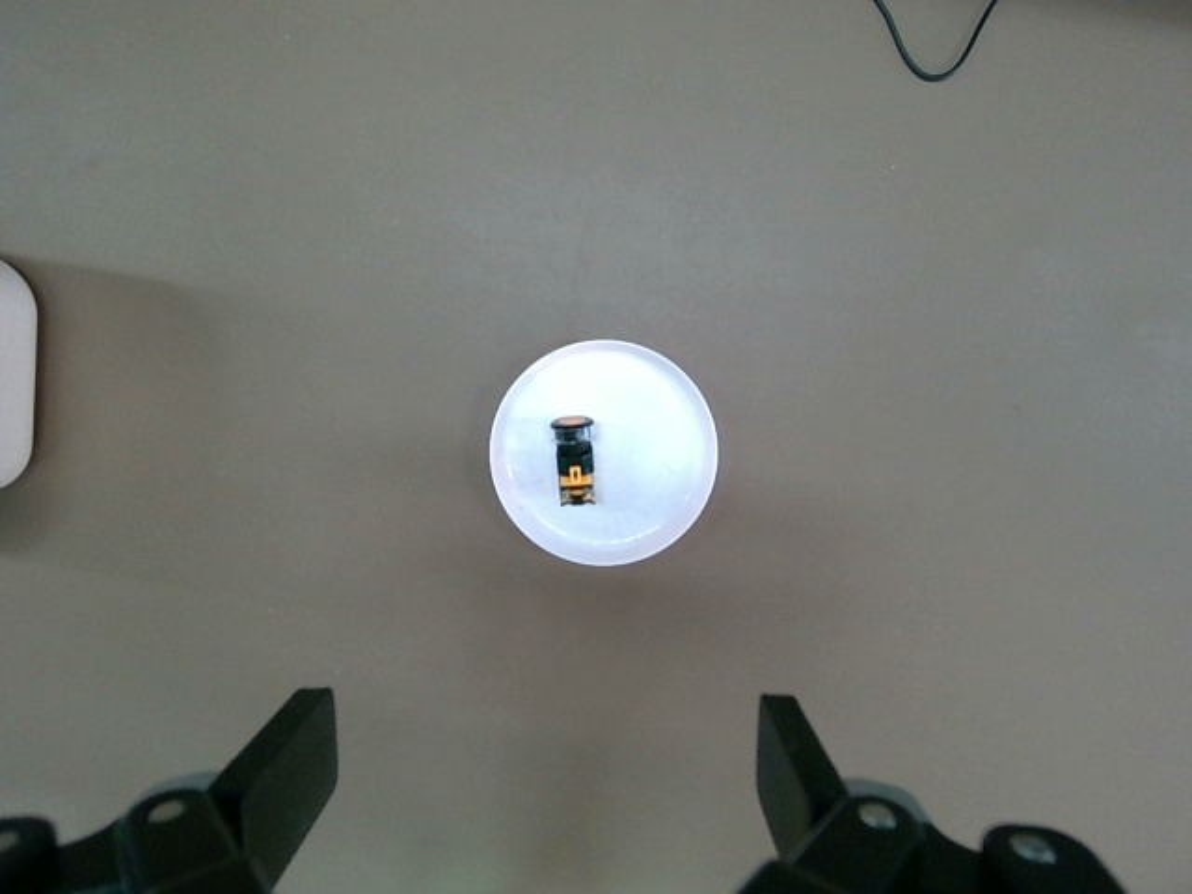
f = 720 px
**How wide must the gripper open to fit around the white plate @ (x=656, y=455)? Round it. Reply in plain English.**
My estimate is 19 cm.

